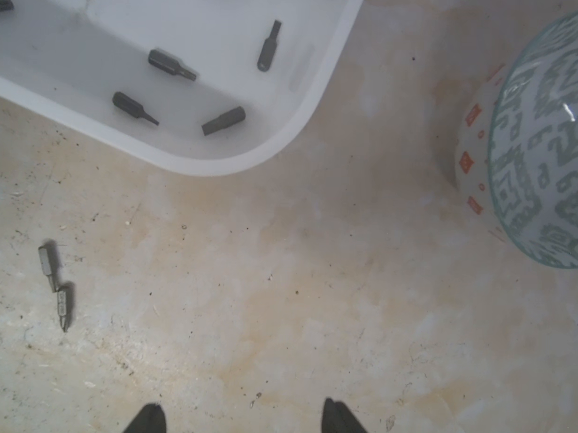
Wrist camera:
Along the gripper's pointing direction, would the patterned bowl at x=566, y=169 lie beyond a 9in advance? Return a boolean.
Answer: false
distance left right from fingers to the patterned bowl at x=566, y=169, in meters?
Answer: Looks like 0.202m to the right.
